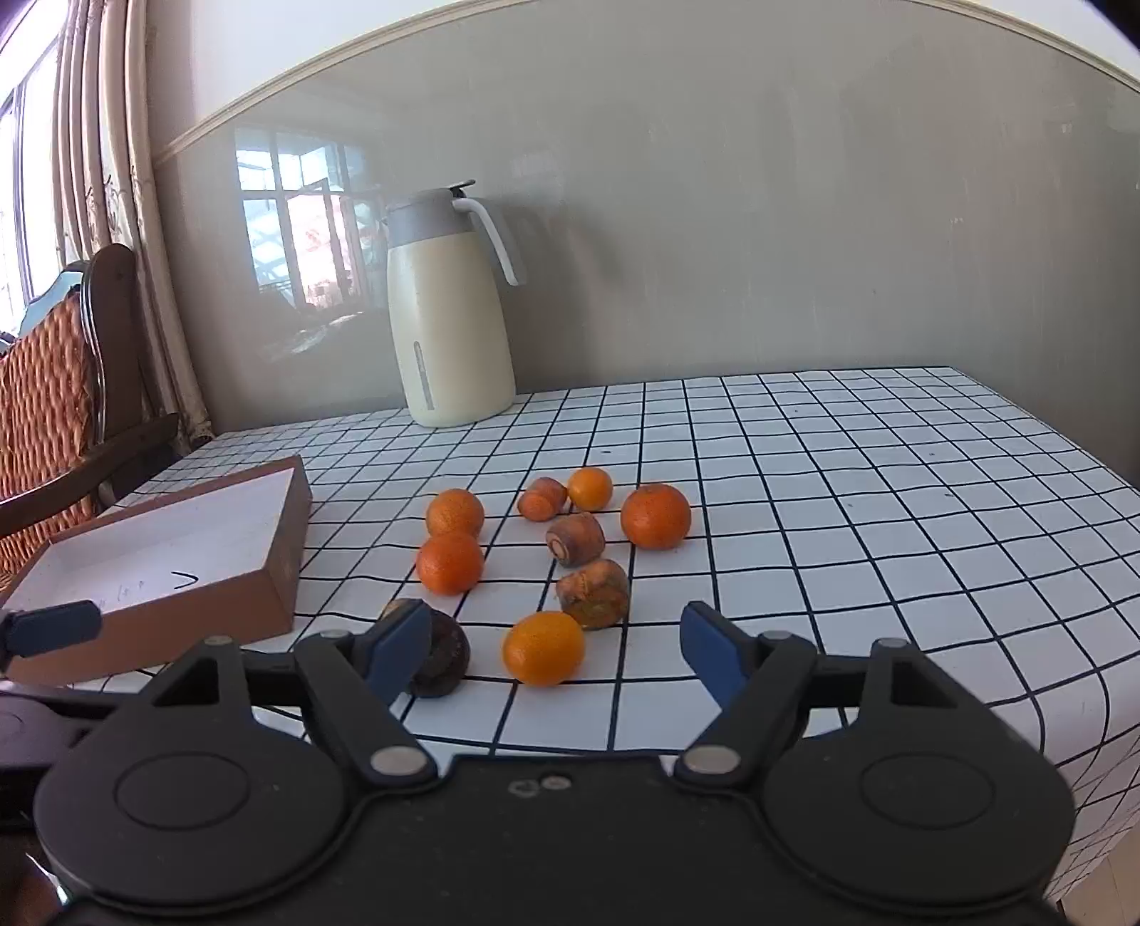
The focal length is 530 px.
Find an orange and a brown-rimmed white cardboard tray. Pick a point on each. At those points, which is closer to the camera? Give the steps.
Orange: at (543, 647), depth: about 22.2 cm
Brown-rimmed white cardboard tray: at (184, 567), depth: about 37.7 cm
Compare the depths: 22.2 < 37.7
Answer: orange
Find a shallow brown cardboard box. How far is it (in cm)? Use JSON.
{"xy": [251, 605], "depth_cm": 27.5}
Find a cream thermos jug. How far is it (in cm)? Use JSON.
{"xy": [449, 333], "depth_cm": 56.3}
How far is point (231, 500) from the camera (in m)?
0.440
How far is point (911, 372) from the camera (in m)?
0.562
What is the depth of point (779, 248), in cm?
58.1
